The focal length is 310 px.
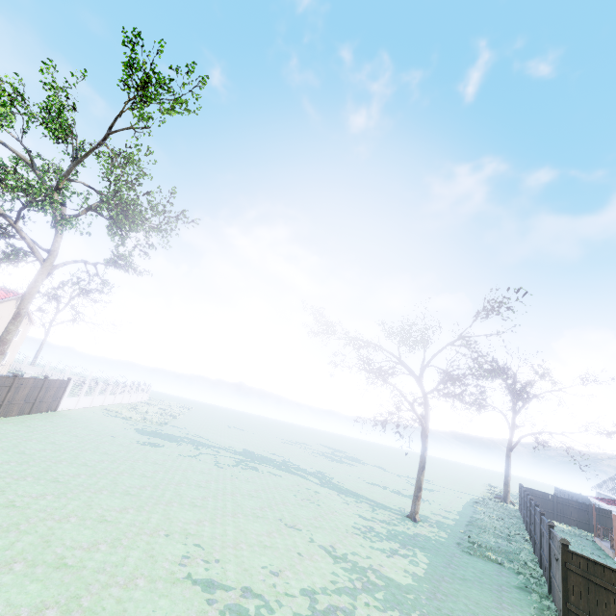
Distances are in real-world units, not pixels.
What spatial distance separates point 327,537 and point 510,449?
1220 inches

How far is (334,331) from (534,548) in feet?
54.4

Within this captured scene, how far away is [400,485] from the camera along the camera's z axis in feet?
97.7

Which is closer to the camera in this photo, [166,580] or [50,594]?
[50,594]

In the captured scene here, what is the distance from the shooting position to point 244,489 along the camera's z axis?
1581 centimetres

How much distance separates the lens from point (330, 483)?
22688mm

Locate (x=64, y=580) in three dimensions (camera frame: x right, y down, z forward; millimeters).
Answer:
(-5169, 5804, 6551)

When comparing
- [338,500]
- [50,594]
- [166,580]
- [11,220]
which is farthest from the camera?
[11,220]

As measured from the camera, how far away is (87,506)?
32.7ft

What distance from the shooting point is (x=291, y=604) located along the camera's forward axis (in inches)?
299

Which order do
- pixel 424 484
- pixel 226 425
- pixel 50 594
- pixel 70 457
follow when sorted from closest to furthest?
1. pixel 50 594
2. pixel 70 457
3. pixel 424 484
4. pixel 226 425

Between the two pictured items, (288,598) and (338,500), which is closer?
(288,598)

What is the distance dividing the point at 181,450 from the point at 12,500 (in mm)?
12213

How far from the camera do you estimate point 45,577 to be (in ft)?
21.3

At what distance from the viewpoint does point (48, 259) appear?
30641mm

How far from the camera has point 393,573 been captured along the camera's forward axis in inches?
417

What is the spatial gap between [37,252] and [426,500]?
42.2 metres

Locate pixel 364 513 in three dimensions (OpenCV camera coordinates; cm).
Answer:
(312, 1140, 1709)

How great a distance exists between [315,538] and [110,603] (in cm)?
765

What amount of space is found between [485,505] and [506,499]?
6875 millimetres

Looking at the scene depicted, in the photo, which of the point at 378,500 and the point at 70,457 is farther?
the point at 378,500

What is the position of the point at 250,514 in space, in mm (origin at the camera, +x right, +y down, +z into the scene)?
(-2359, 8505, 12688)

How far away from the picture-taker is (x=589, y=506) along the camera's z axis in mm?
28281
